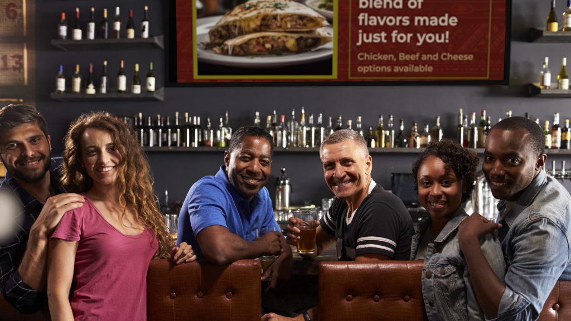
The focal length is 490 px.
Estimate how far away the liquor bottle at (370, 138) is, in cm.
474.6
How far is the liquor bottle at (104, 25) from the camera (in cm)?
492.2
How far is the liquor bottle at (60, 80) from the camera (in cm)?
492.2
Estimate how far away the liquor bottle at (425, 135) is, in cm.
469.1
